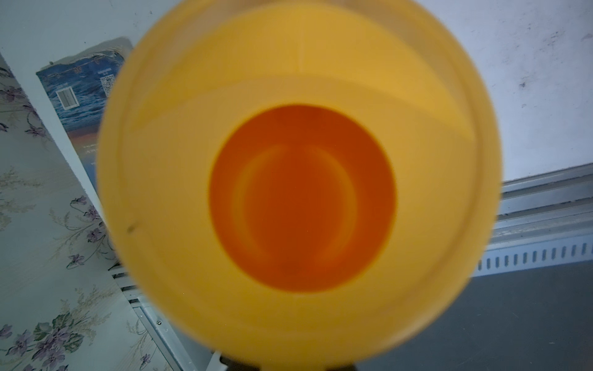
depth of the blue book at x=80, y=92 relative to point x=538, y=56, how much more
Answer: 5.3cm
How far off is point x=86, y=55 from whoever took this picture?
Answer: 24.9cm
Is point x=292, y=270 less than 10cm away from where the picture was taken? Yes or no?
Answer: no
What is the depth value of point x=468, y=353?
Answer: 35.3cm
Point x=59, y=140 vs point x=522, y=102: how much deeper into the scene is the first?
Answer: 7.9cm
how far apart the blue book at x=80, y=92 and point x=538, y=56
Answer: 53.4cm
